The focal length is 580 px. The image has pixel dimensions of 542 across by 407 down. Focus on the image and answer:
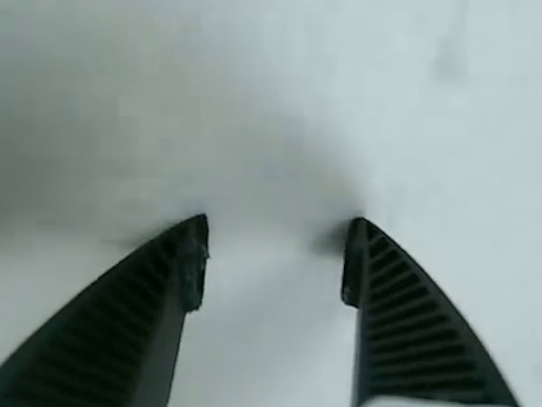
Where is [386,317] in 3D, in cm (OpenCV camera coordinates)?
(2.0, 2.0, 10.3)

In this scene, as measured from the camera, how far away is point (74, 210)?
0.14 meters

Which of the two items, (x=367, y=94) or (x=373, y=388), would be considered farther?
(x=367, y=94)

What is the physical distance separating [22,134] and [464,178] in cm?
10.7

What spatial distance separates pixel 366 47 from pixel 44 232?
8.9 cm

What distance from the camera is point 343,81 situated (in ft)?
0.43

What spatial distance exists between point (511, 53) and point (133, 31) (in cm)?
8.5

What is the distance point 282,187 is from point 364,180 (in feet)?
0.07

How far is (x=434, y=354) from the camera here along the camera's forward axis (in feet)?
0.31

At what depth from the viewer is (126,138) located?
0.13 meters

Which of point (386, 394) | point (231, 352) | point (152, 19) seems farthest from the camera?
point (231, 352)

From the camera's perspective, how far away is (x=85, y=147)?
5.21 inches

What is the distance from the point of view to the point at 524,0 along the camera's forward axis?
0.13 meters

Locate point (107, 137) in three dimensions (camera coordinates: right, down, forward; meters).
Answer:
(-0.038, -0.015, 0.132)

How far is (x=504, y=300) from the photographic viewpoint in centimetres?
16.8

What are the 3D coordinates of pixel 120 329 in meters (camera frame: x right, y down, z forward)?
(-0.026, 0.022, 0.101)

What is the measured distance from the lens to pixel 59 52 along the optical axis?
0.12 metres

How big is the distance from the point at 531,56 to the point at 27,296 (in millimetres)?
136

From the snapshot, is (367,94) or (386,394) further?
(367,94)

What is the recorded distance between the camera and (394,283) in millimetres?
111

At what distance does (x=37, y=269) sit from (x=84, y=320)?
0.05 meters

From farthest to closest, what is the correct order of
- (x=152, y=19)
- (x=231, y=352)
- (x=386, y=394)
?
(x=231, y=352), (x=152, y=19), (x=386, y=394)

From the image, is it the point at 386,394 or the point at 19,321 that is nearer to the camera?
the point at 386,394
